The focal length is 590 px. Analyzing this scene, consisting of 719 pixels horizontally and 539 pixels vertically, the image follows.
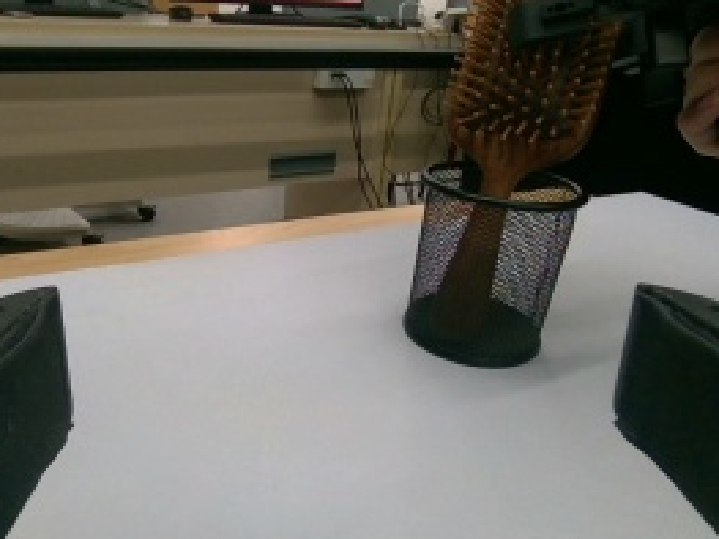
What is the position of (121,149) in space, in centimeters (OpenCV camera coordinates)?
(-56.6, -28.8, 134.8)

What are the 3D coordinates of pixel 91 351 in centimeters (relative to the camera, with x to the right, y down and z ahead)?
(-14.6, 4.5, 30.7)

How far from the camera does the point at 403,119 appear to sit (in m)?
1.720

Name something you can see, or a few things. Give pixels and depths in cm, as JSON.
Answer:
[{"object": "brush", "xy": [523, 69], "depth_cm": 34.6}, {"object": "cup", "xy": [496, 274], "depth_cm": 32.5}]

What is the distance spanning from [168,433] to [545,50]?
11.14 inches

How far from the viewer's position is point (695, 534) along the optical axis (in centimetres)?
24.9

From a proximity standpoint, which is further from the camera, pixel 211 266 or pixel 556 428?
pixel 211 266

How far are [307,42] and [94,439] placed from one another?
1325 mm

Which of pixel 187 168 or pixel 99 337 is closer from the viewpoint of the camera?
pixel 99 337

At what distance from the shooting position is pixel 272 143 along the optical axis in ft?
5.122

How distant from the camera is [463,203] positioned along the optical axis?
0.314m

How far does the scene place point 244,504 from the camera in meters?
0.226

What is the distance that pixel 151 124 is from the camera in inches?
53.64

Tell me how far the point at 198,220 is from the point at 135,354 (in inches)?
75.81

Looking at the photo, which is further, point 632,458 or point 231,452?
point 632,458

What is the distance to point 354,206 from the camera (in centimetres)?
181.5

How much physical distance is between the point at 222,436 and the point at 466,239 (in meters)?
0.160

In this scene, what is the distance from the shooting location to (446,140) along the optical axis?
5.963 feet
